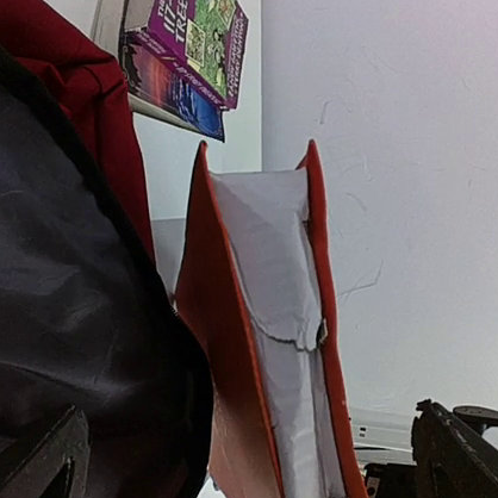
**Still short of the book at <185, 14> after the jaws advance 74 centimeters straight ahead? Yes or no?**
No

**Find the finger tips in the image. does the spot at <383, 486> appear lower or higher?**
Lower

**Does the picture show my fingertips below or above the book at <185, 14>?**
Below

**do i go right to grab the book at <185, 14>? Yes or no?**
No

